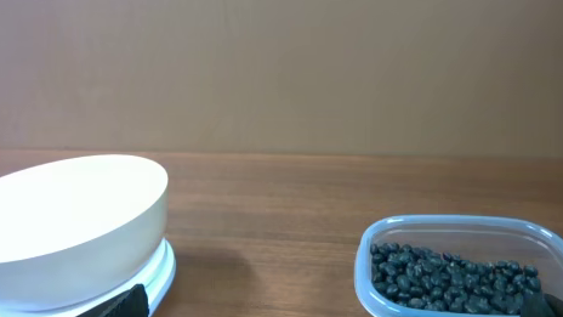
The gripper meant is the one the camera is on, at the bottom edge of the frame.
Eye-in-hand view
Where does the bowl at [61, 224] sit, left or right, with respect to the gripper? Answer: left
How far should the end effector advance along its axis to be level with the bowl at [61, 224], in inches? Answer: 10 in
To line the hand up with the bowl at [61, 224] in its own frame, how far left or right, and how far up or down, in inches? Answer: left by 11 in, down by 5 in
